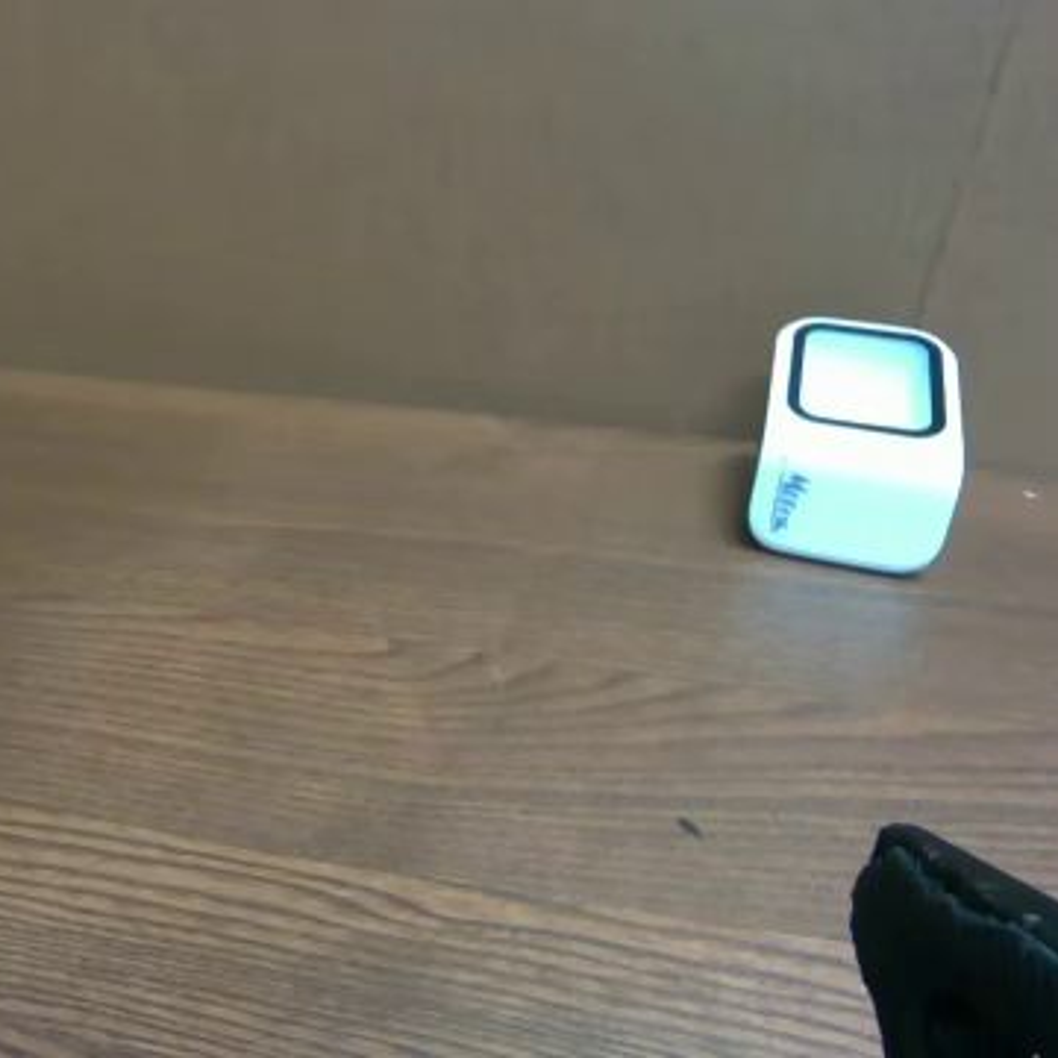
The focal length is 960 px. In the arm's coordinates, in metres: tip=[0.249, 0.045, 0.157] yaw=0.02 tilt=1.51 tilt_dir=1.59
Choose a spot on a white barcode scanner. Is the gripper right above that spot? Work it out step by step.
White barcode scanner: at (859, 445)
Spot straight below the gripper: below the picture
Error right in the picture ~ 0.222 m
Error up in the picture ~ 0.341 m
Picture right, in the arm's axes = (cos(yaw), sin(yaw)) = (cos(0.02), sin(0.02)) = (1.000, 0.020)
Picture up, in the arm's axes = (-sin(yaw), cos(yaw)) = (-0.020, 1.000)
Move = error right * picture right + error up * picture up = 0.222 * (1.000, 0.020) + 0.341 * (-0.020, 1.000) = (0.215, 0.345) m
Goal = tip + move = (0.249, 0.045) + (0.215, 0.345) = (0.464, 0.390) m
Length of the move = sqrt(0.215**2 + 0.345**2) = 0.407 m
Lined up (within 0.02 m)? 0.407 >= 0.02, so no
